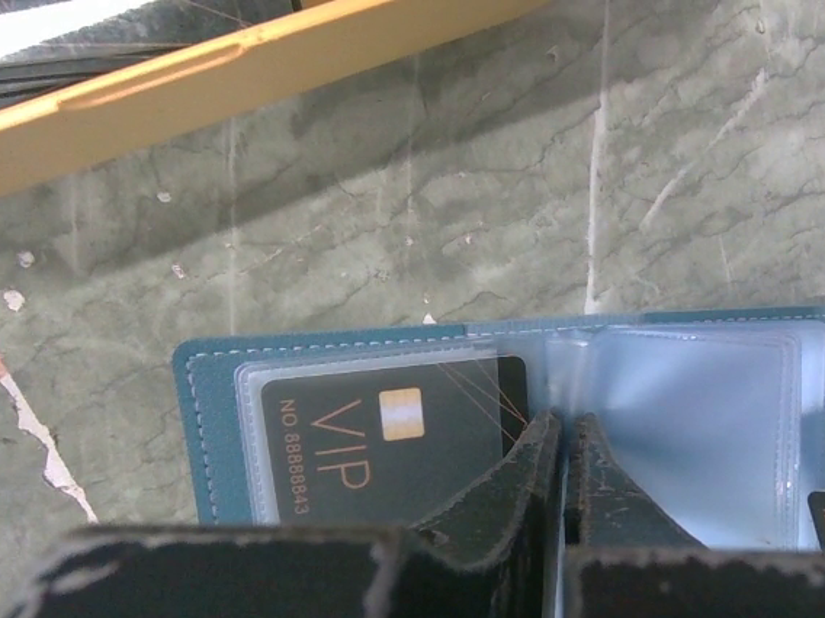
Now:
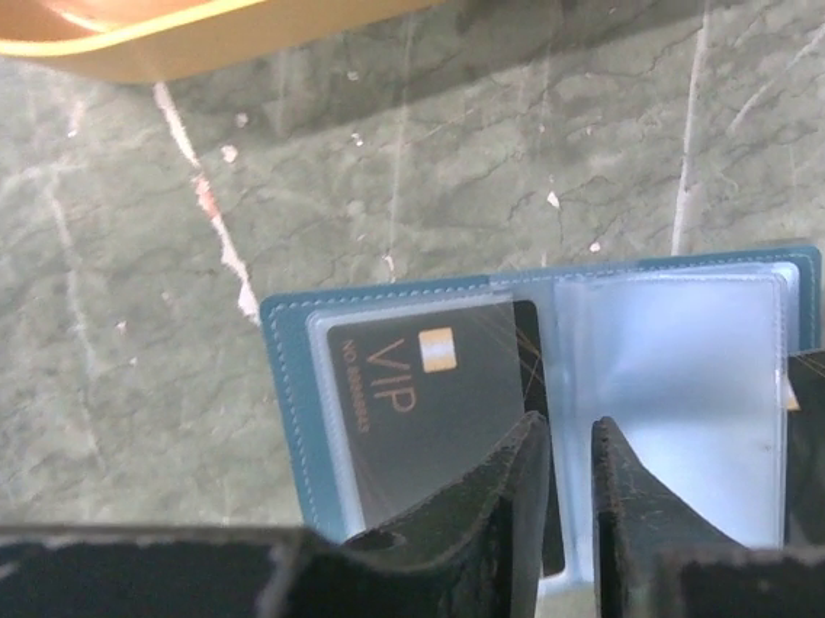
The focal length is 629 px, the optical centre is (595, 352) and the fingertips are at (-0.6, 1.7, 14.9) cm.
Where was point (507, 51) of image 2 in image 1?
[357, 153]
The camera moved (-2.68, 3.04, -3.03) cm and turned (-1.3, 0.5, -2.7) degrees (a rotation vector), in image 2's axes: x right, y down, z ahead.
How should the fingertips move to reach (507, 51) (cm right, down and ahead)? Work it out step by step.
Same point in image 1: (357, 153)
Lens distortion: small
Without the rotation = (357, 153) rotated by (1.3, -0.5, 2.7) degrees = (359, 125)
Shift in x = 359 - 507 = -148 px
Pixels from centre = 359 - 595 = -236 px
Depth = (focal length * move right - pixels from centre * move ahead) / shift = (629 * (-2.68) - (-236) * (-3.03)) / (-148) = (-1685.72 - 715.08) / (-148) = -2400.8 / (-148) = 16.2 cm
Right of the camera = (x - centre x) * depth / focal length = (507 - 595) * 16.2 / 629 = -2.3 cm
Down from the camera = (y - centre y) * depth / focal length = (51 - 352) * 16.2 / 629 = -7.8 cm
From the fingertips = (right, down, depth) - fingertips = (-2.3, -7.8, 16.2) - (-0.6, 1.7, 14.9) = (-1.7, -9.5, 1.3) cm
Between the fingers? no
